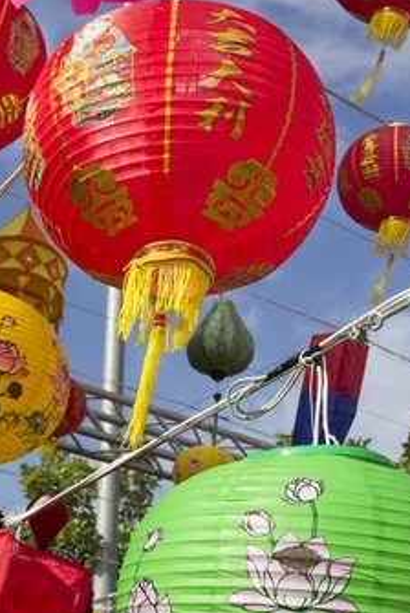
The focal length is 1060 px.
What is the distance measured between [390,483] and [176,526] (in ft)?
1.16

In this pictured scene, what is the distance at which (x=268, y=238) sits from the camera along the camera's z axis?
2.09 metres

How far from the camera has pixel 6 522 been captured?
10.4 ft

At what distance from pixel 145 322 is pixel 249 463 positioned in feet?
1.30

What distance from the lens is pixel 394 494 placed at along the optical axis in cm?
168

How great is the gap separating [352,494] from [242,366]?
413 centimetres

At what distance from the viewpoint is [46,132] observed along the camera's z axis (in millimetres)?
2013

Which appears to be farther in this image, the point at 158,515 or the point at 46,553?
the point at 46,553

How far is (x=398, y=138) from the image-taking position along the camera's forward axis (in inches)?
155

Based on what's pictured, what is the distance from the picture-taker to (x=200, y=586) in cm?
163

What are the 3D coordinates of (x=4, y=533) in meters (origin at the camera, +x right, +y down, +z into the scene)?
(-0.59, 0.66, 3.03)

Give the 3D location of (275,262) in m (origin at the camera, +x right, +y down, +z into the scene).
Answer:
(0.14, -0.09, 2.18)

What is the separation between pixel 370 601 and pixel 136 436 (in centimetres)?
80

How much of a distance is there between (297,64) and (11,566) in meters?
1.65

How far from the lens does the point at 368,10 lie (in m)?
3.67

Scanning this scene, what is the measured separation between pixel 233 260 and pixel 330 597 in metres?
0.75

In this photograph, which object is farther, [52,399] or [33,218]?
[33,218]

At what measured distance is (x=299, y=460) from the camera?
1.72 metres

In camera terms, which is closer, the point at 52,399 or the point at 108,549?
the point at 52,399

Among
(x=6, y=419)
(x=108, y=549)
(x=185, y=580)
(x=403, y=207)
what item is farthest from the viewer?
(x=108, y=549)

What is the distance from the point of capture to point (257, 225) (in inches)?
80.0

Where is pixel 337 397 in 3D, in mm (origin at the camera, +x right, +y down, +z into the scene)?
(537, 372, 4307)

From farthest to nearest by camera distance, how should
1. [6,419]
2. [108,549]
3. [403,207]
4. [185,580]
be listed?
[108,549] → [403,207] → [6,419] → [185,580]
